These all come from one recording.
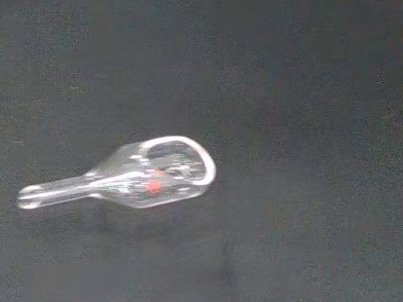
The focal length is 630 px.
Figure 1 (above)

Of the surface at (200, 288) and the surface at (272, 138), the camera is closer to the surface at (200, 288).
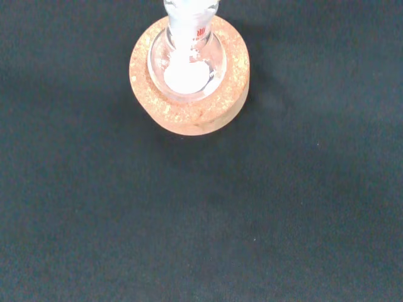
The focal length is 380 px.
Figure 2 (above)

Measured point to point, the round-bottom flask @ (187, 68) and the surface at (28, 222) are 6 inches apart.
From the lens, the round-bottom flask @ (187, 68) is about 9 inches away.
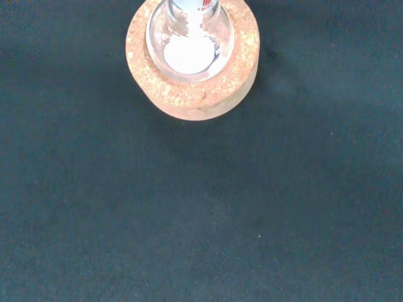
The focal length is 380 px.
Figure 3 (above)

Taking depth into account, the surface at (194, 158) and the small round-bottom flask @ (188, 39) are 3 inches apart.
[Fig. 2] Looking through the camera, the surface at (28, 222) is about 10 inches away.
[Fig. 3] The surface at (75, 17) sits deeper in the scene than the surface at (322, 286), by 2 inches.
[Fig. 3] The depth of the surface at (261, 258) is 9 inches.
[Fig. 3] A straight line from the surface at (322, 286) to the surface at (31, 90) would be 9 inches long.
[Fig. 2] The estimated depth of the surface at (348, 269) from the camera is 9 inches.
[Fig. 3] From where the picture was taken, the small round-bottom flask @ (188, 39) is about 8 inches away.
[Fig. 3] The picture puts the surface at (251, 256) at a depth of 9 inches.
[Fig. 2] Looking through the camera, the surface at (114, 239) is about 10 inches away.
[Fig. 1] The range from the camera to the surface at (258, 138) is 15 inches.
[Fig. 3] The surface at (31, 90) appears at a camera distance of 10 inches.
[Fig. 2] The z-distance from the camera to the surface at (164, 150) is 11 inches.
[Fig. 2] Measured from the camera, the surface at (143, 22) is 11 inches away.
